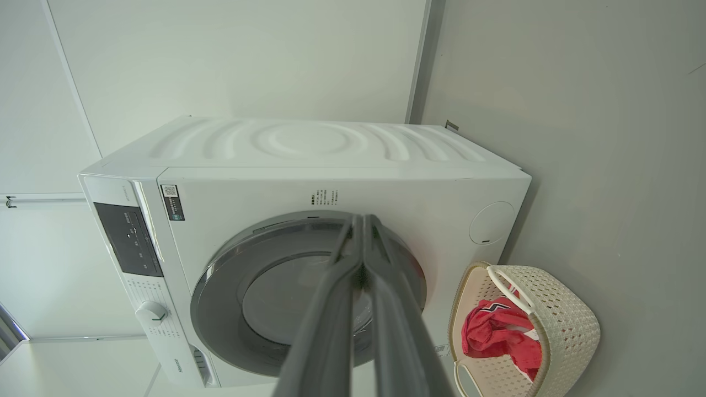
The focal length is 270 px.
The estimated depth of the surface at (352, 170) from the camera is 48 cm.
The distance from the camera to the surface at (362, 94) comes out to 94 cm.
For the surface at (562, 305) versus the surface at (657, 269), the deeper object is the surface at (562, 305).
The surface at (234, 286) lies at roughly 51 cm from the camera.
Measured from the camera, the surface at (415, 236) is 53 cm away.
